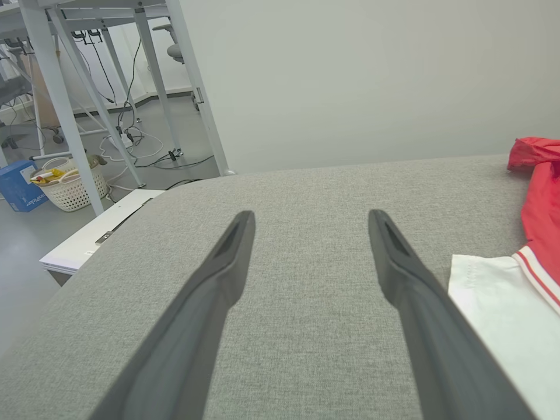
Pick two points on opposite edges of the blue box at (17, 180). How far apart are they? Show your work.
True size ≈ 21.1 cm
Opposite edges: (9, 164), (32, 209)
Apparent size = √((32 - 9)² + (209 - 164)²) = 51 px
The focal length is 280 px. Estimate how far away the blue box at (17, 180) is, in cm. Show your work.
Distance = focal length · true size / apparent size = 280 · 21.1 / 51 = 115.8 cm
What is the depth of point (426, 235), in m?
0.270
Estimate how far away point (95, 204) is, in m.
1.011
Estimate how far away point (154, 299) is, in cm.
25.9
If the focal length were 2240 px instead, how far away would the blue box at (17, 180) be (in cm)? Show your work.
Distance = focal length · true size / apparent size = 2240 · 21.1 / 51 = 926.7 cm
